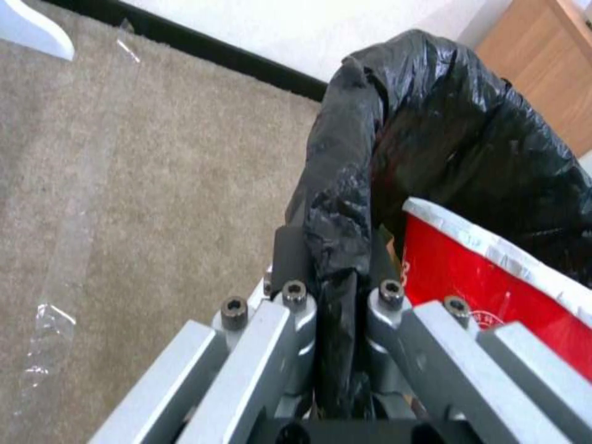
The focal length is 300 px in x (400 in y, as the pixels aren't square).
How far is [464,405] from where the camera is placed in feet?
0.219

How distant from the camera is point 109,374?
42.7 cm

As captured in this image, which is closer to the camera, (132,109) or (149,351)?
(149,351)

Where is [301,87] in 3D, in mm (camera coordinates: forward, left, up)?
(821, -18, 276)

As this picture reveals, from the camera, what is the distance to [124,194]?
535mm

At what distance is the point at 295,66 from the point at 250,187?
303 mm

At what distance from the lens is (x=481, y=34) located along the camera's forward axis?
2.492ft

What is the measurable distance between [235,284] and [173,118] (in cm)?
30.3

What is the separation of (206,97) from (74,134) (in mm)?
266

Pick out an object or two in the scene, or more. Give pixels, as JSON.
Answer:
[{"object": "crinkly black liner", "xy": [456, 123]}]

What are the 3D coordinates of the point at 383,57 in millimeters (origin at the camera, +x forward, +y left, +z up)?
(149, -44, 62)

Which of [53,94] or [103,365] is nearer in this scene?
[103,365]

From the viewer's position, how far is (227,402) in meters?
0.064

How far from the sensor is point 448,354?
0.234 ft

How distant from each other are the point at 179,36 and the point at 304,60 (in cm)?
30.3

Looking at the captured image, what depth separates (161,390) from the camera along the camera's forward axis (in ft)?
0.229

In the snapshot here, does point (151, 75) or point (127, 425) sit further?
point (151, 75)

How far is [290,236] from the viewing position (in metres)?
0.118
